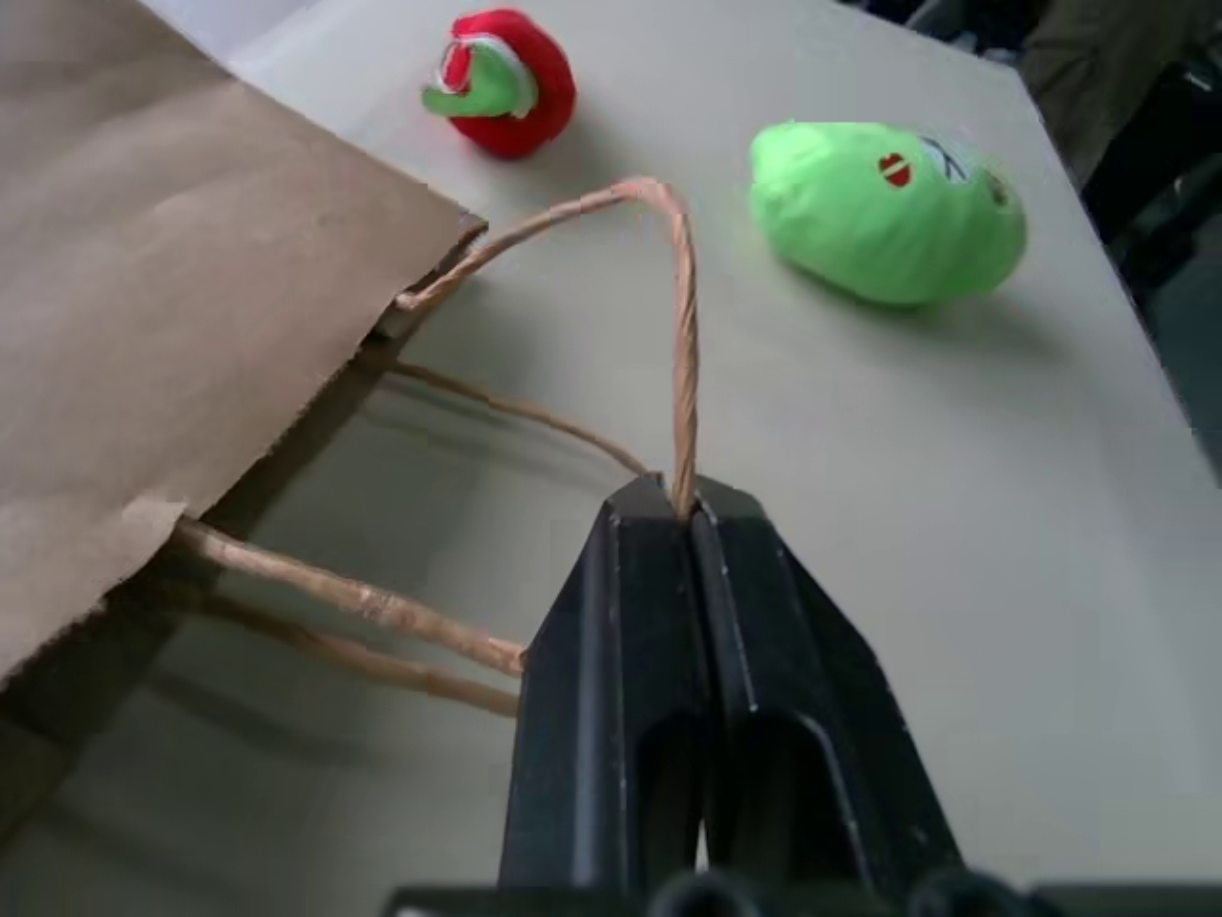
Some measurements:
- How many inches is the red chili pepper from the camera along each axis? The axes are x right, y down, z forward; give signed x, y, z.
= -1.3, -4.8, 9.4
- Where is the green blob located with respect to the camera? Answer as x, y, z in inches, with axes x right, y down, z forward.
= 3.5, -3.2, 9.4
